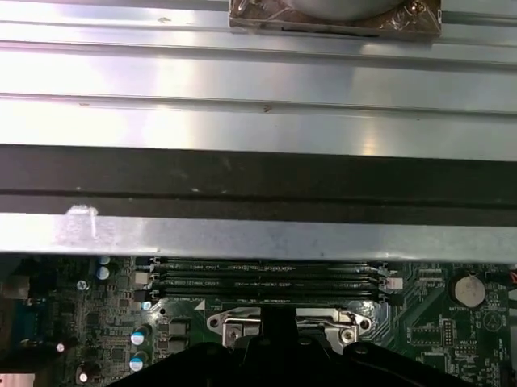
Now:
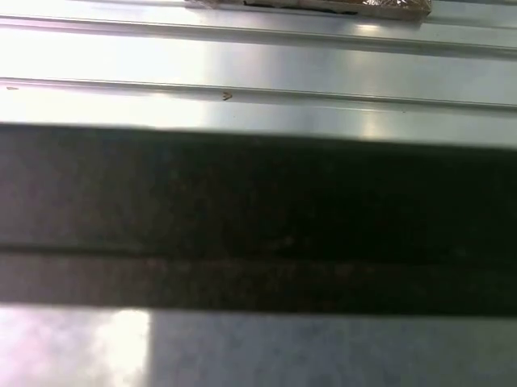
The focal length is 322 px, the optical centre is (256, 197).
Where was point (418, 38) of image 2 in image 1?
[430, 56]
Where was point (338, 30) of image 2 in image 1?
[361, 50]
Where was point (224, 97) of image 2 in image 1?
[265, 109]
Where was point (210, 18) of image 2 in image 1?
[251, 42]
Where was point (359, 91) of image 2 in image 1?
[379, 103]
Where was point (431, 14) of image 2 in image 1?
[441, 36]
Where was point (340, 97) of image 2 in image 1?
[363, 108]
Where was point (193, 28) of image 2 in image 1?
[237, 51]
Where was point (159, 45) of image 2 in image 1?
[209, 65]
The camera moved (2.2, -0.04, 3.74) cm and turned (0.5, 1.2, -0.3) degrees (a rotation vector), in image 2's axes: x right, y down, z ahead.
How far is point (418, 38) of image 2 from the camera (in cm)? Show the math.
In image 1: (430, 56)
Lens distortion: small
With the camera's turn undone = (430, 56) rotated by (-0.5, -1.2, 0.3) degrees = (421, 62)
Shift in y = 62 - 38 = 24 px
Pixels from centre = 62 - 197 = -135 px
Depth = (focal length · move down - pixels from centre · move ahead) / shift = (322 · (-0.04) - (-135) · 3.74) / 24 = (-12.88 - (-504.9)) / 24 = 492.02 / 24 = 20.5 cm
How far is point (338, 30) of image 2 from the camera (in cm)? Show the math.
In image 1: (361, 50)
Lens distortion: small
With the camera's turn undone = (361, 50) rotated by (-0.5, -1.2, 0.3) degrees = (354, 55)
Shift in y = 55 - 30 = 25 px
Pixels from centre = 55 - 197 = -142 px
Depth = (focal length · move down - pixels from centre · move ahead) / shift = (322 · (-0.04) - (-142) · 3.74) / 25 = (-12.88 - (-531.08)) / 25 = 518.2 / 25 = 20.7 cm
